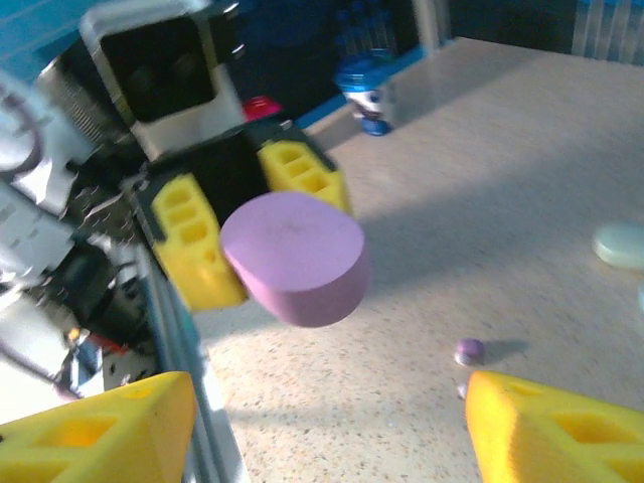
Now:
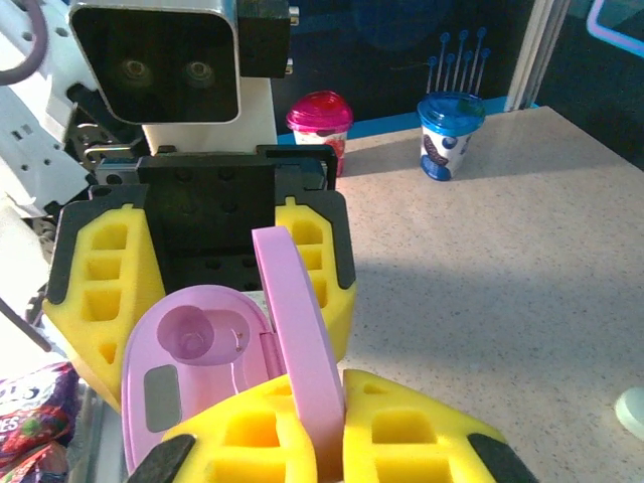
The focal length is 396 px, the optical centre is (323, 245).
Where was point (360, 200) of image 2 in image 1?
hidden
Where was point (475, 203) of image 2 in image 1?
[420, 140]
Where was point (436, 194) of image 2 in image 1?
[382, 147]
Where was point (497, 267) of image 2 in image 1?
[456, 182]
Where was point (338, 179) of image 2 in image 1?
hidden
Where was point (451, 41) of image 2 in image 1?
[348, 15]
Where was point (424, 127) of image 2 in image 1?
[347, 93]
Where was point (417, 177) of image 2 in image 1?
[361, 141]
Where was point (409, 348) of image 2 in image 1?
[398, 279]
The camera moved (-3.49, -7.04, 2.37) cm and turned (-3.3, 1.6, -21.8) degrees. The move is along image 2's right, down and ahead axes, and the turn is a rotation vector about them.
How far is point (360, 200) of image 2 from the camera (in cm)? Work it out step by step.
Match in image 1: hidden, so can't triangulate
Depth ≈ 59.2 cm
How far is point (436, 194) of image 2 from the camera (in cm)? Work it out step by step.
Match in image 1: (382, 147)
Lens distortion: small
With the camera's turn undone = (382, 147) rotated by (3.3, -1.6, 21.8) degrees = (408, 151)
Shift in y = 151 - 194 = -43 px
Pixels from centre = 151 - 245 = -94 px
Depth = (focal length · move down - pixels from centre · move ahead) / shift = (396 · (-7.04) - (-94) · 2.37) / (-43) = (-2787.84 - (-222.78)) / (-43) = -2565.06 / (-43) = 59.7 cm
